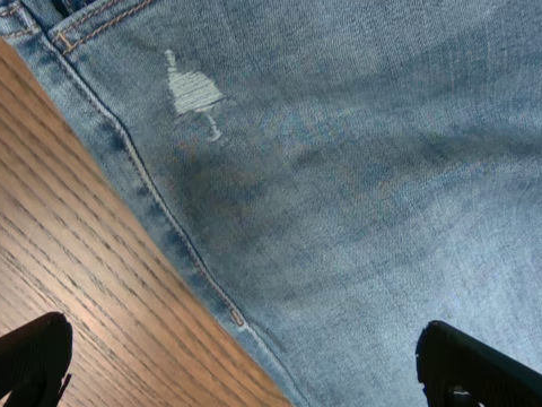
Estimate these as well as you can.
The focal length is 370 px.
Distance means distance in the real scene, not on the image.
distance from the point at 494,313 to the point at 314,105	14.7 centimetres
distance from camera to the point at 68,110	14.5 centimetres
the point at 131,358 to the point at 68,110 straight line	12.0 centimetres
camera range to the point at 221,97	15.2 centimetres
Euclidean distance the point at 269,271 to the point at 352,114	8.1 centimetres
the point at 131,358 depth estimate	17.6 centimetres
